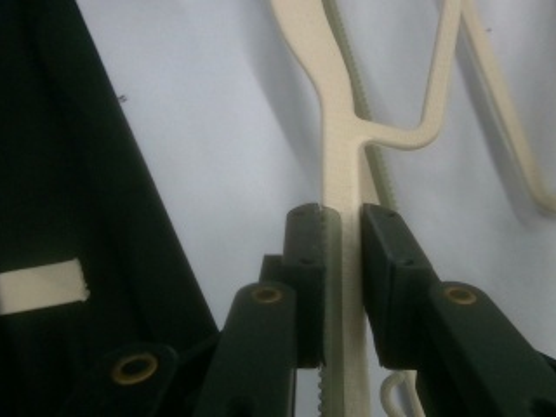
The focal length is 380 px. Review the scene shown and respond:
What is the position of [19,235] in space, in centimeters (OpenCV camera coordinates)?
(-14.0, 1.5, 21.5)

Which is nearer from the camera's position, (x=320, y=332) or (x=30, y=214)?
(x=320, y=332)

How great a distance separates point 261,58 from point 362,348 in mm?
118

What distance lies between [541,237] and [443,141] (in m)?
0.050

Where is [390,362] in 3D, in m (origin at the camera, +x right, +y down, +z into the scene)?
(0.022, 0.031, 0.074)

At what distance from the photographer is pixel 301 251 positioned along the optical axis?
7.8 cm

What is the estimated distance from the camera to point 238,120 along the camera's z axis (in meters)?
0.150

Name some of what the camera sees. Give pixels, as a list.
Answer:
- cream hanger (343, 148)

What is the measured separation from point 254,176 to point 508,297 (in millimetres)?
102

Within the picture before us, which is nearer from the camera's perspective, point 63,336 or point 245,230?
point 245,230

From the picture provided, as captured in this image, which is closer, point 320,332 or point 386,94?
point 320,332

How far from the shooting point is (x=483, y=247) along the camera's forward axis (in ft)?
0.434

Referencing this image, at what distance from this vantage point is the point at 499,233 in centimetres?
13.3

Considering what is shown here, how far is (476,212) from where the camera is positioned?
135mm

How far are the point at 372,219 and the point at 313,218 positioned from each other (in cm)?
1.4

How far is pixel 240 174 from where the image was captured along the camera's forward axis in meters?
0.146

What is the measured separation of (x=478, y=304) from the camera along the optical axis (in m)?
0.063

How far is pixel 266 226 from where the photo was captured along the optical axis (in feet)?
0.463
